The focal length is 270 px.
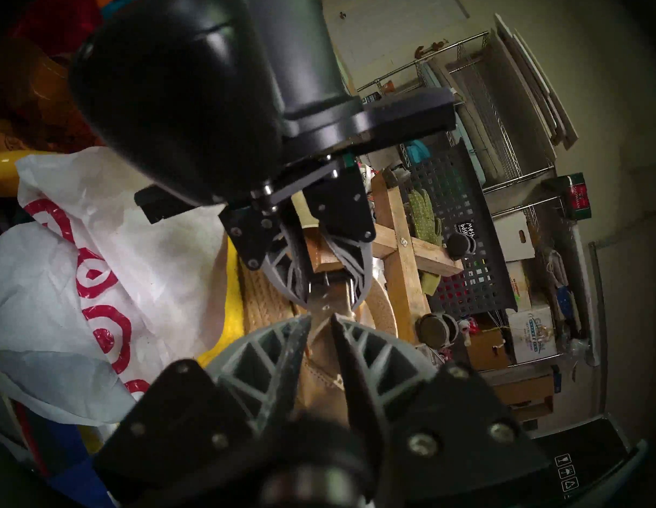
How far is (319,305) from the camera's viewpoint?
0.150 metres

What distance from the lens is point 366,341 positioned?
0.098m

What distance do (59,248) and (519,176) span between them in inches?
96.70

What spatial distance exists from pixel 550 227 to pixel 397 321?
7.386 feet

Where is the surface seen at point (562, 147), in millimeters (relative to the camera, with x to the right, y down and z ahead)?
(2023, -901, 1908)

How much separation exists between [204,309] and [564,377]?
3180 millimetres

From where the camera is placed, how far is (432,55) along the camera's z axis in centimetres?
210.1

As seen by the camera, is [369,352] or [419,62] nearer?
[369,352]

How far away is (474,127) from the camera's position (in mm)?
1930

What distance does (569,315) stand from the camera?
174.6 cm

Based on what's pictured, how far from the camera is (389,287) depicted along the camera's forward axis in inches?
16.70

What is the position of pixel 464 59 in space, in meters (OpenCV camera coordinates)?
(1.259, -1.770, 2.091)

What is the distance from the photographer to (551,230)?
1.877m

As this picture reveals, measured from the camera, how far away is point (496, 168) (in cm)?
189.3

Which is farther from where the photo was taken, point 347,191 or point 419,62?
point 419,62

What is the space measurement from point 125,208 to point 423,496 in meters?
0.194

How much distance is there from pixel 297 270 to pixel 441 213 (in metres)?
0.697

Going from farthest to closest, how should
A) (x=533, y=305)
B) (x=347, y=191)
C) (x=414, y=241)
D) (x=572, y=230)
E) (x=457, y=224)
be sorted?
(x=533, y=305) → (x=572, y=230) → (x=457, y=224) → (x=414, y=241) → (x=347, y=191)

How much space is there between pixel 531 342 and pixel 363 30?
3418 mm

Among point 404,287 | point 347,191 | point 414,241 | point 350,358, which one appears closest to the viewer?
point 350,358

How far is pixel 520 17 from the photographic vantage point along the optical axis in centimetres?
183.0

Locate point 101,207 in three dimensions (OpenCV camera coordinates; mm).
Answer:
(-126, -26, 127)

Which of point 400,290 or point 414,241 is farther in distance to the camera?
point 414,241
